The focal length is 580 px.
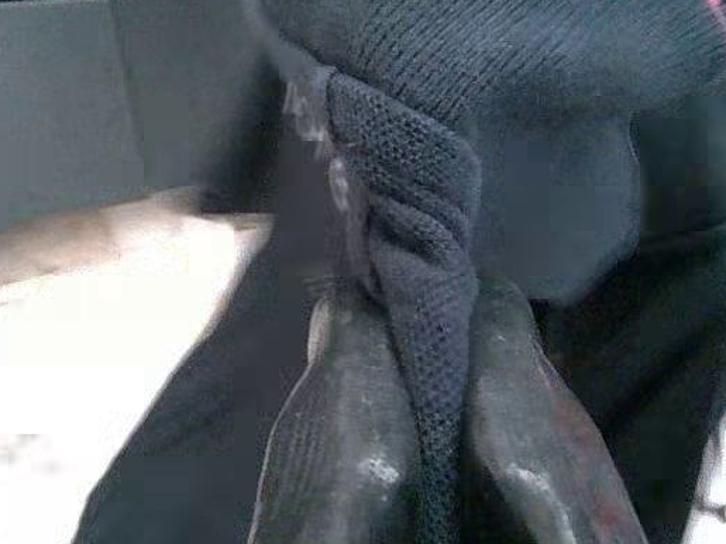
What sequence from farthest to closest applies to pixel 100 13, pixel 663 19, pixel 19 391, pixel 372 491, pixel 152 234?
1. pixel 152 234
2. pixel 19 391
3. pixel 100 13
4. pixel 663 19
5. pixel 372 491

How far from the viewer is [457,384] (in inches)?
2.48

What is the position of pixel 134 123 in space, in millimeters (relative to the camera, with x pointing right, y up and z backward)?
(-325, 212, -808)

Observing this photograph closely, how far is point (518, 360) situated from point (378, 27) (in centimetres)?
4.3

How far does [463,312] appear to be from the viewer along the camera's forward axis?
6.6 cm

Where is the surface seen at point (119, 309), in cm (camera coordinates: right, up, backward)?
(-42.1, -6.5, -99.3)

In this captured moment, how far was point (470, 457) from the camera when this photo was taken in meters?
0.059

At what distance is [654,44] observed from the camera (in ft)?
0.256

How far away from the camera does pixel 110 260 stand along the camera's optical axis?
42.19 inches

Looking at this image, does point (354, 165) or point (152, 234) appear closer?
point (354, 165)

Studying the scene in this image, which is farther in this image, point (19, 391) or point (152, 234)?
point (152, 234)

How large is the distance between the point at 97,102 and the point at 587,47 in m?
0.819

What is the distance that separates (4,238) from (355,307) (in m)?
1.210

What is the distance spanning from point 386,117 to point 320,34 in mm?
18

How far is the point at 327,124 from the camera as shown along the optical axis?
0.070 m

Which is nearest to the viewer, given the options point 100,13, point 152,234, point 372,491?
point 372,491

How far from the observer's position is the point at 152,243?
1.114 meters

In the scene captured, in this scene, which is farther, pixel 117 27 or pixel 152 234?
pixel 152 234

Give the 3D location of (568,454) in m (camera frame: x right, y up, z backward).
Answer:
(0.021, -0.018, -0.057)

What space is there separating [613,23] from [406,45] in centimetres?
3.0

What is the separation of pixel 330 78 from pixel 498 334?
3.8cm

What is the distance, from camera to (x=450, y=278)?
2.62 inches

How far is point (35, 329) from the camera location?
3.110 feet
